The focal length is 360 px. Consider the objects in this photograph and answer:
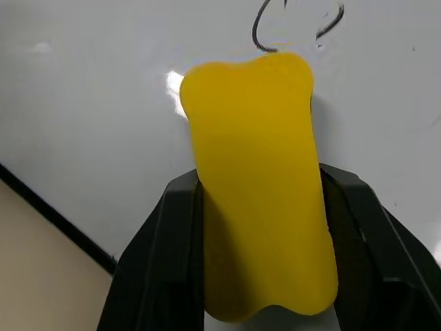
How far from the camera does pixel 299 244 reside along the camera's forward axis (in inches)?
3.26

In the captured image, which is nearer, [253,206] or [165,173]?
[253,206]

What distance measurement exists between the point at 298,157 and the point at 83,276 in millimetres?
87

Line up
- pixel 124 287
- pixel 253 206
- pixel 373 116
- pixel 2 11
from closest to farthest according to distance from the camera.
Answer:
pixel 124 287 < pixel 253 206 < pixel 373 116 < pixel 2 11

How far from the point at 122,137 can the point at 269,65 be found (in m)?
0.063

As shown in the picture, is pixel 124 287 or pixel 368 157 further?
pixel 368 157

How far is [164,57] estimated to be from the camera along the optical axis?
0.447 ft

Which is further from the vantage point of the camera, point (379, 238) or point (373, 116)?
point (373, 116)

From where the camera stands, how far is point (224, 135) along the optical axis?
92 mm

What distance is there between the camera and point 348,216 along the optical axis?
0.246 feet

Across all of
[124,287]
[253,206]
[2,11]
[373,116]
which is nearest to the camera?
[124,287]

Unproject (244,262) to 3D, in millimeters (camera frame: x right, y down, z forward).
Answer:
(6, 22, 84)

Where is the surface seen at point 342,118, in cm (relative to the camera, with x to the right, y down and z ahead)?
(3.9, -1.5, 11.4)

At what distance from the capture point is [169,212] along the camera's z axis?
0.075 m

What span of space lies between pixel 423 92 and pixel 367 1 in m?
0.037

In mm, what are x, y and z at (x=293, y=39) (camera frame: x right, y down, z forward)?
(26, -44, 124)

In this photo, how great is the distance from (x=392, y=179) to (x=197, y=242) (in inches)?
2.55

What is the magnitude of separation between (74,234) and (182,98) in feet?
0.224

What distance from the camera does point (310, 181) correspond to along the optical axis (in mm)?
86

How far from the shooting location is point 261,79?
0.096 meters

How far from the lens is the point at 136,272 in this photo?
0.065 meters

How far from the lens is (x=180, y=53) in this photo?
0.135m

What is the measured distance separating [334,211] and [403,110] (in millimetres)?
49
